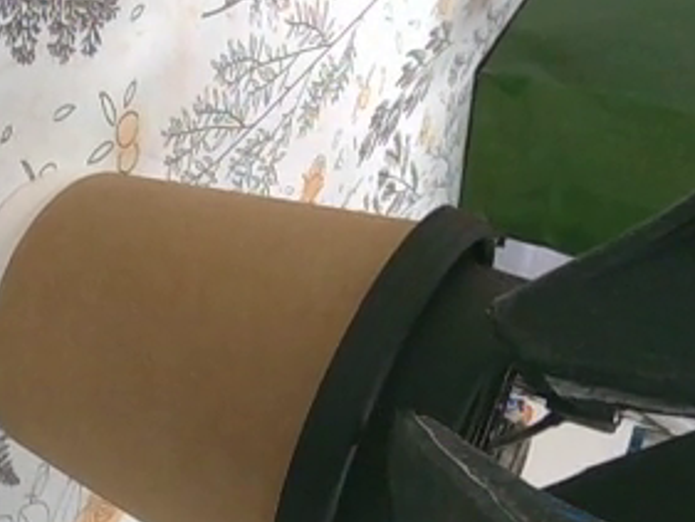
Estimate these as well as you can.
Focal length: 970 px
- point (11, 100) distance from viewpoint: 8 inches
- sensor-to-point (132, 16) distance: 9 inches
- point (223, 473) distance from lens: 7 inches
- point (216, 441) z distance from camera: 7 inches
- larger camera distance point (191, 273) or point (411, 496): point (191, 273)
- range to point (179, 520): 7 inches
